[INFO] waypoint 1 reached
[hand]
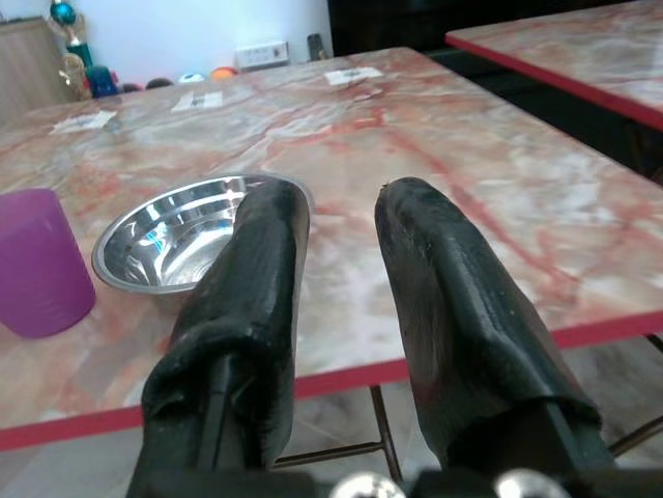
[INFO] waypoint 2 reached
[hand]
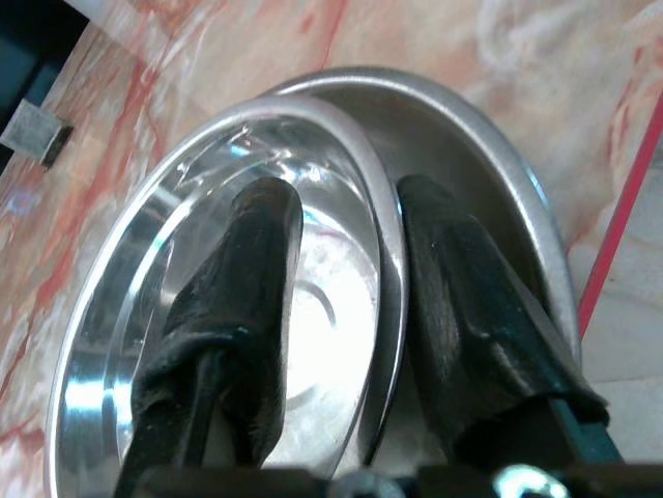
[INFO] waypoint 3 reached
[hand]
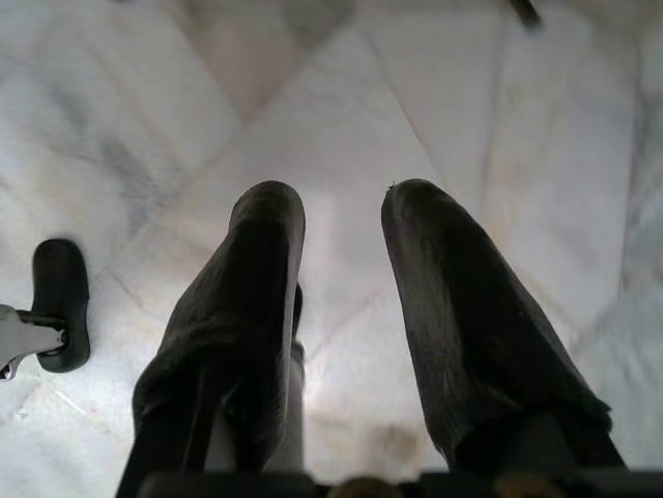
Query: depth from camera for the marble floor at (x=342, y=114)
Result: about 25.3 inches
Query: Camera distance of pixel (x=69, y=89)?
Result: about 24.0 inches
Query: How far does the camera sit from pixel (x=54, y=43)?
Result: about 23.8 inches
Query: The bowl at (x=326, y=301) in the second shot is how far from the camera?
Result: about 5.5 inches
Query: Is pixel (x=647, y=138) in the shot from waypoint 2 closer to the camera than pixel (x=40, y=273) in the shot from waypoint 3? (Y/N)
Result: Y
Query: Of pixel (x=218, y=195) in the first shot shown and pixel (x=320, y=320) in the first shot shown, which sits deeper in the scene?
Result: pixel (x=218, y=195) in the first shot shown
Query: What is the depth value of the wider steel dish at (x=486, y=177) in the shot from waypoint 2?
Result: about 4.2 inches
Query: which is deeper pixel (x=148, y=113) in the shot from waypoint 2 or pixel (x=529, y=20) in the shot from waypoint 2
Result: pixel (x=148, y=113) in the shot from waypoint 2
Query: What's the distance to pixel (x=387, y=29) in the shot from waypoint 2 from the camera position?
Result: about 7.5 inches
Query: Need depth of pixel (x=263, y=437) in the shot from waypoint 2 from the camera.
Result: about 2.7 inches
